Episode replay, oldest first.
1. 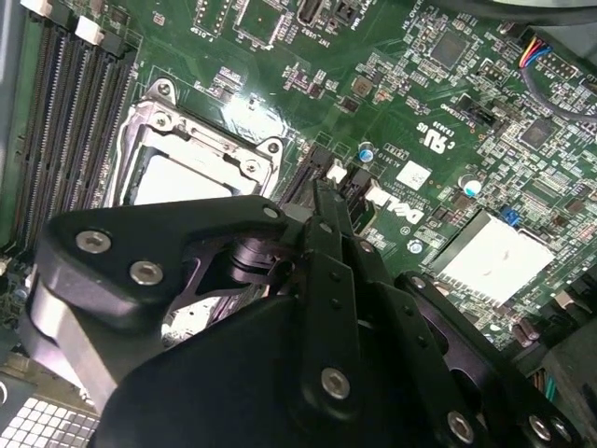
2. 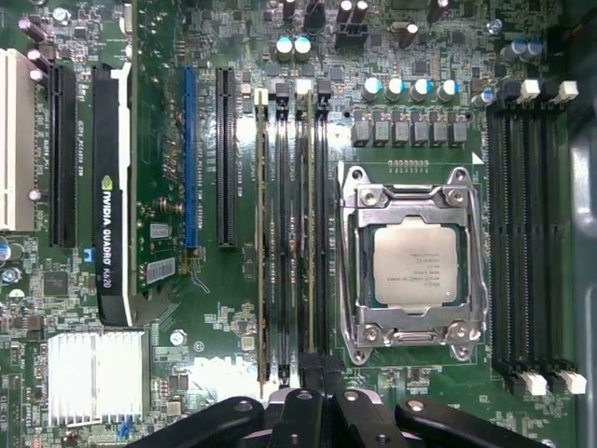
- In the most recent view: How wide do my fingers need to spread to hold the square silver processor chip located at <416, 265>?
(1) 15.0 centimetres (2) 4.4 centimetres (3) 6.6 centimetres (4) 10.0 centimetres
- (2) 4.4 centimetres
